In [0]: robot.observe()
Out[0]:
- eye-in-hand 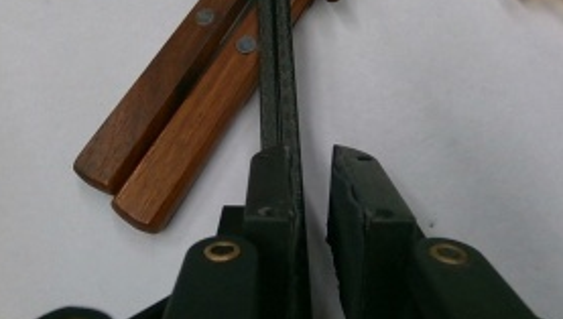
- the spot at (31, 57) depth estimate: 14.9 cm
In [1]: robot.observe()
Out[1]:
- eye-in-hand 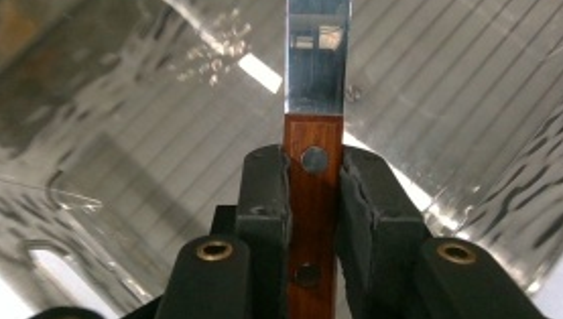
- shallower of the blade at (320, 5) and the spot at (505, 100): The blade at (320, 5)
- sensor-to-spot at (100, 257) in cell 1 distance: 18.9 cm
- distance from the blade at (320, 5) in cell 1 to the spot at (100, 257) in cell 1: 15.3 cm
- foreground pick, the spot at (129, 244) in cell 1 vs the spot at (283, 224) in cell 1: The spot at (283, 224) in cell 1
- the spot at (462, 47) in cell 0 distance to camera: 13.8 cm
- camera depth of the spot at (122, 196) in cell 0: 12.0 cm
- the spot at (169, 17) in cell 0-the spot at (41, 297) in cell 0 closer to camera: The spot at (41, 297) in cell 0
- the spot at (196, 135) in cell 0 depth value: 12.4 cm
